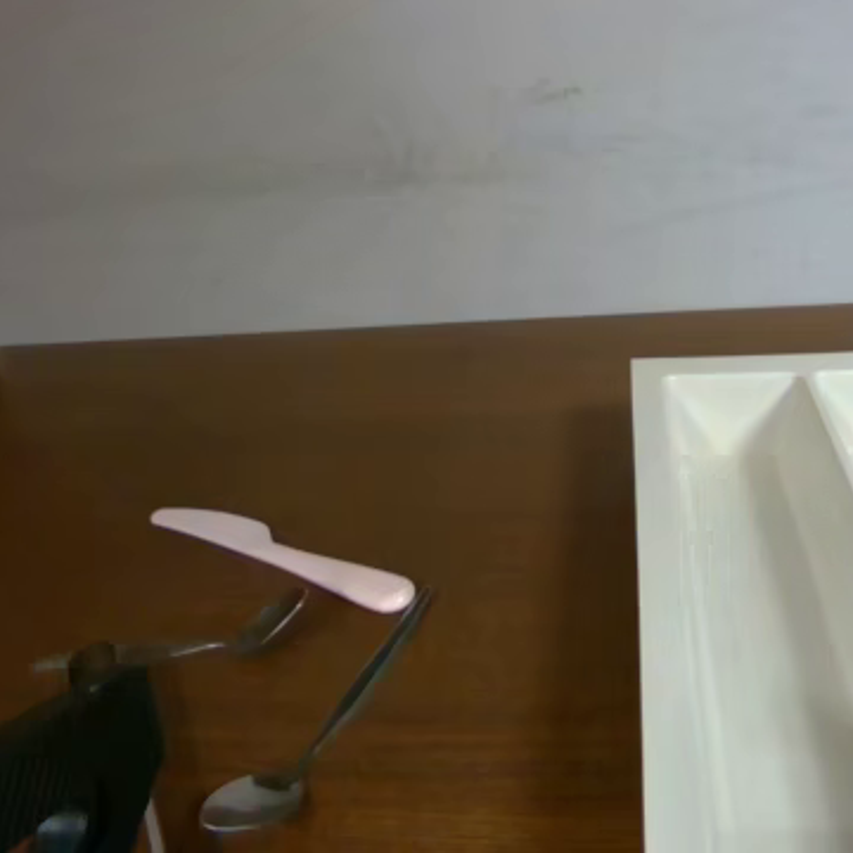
Prompt: Is the pale pink plastic knife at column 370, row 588 still farther away than 50 cm along the line the tool tip is pointing?
[A] No
[B] Yes
Response: [A]

Prompt: Which direction and how far sideways to align the fingertips with the grey metal spoon at column 259, row 797?
[A] 9.4 cm right
[B] 9.4 cm left
Response: [B]

Prompt: By how much, and which way, is the pale pink plastic knife off to the side of the gripper?
[A] 7.4 cm left
[B] 7.4 cm right
Response: [A]

Prompt: What distance along the pointing axis separates the jaws from the grey metal spoon at column 259, row 797?
[A] 48.2 cm
[B] 23.4 cm
[C] 99.4 cm
[D] 11.3 cm
Response: [D]

